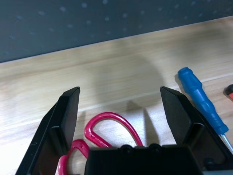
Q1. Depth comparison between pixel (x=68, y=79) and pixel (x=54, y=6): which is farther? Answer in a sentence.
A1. Ranking pixel (x=68, y=79) and pixel (x=54, y=6) by depth, the farther comes out as pixel (x=68, y=79).

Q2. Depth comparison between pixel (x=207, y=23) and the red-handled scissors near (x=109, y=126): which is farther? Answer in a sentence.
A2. Ranking pixel (x=207, y=23) and the red-handled scissors near (x=109, y=126) by depth, the farther comes out as pixel (x=207, y=23).

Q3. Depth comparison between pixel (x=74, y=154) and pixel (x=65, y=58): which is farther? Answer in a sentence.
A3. Ranking pixel (x=74, y=154) and pixel (x=65, y=58) by depth, the farther comes out as pixel (x=65, y=58).

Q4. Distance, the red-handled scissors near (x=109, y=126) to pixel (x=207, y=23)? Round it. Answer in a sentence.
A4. Measured in 3D, the distance from the red-handled scissors near (x=109, y=126) to pixel (x=207, y=23) is 9 inches.

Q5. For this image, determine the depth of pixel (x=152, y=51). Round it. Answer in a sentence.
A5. Pixel (x=152, y=51) sits 8 inches from the camera.

